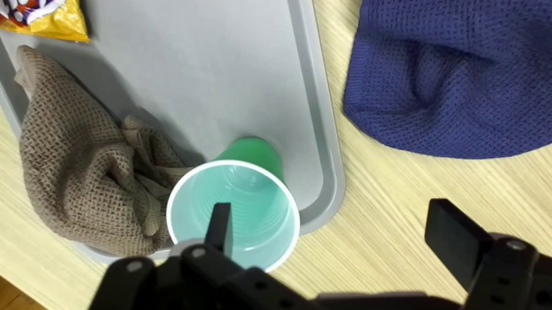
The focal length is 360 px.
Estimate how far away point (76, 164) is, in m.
0.309
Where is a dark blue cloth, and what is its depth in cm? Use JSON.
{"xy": [461, 89], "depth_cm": 27.5}
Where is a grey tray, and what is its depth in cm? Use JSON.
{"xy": [218, 65], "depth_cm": 32.7}
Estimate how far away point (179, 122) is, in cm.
35.0
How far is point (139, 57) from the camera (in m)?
0.332
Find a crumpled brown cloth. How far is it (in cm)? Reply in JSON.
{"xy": [85, 169], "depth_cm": 30.5}
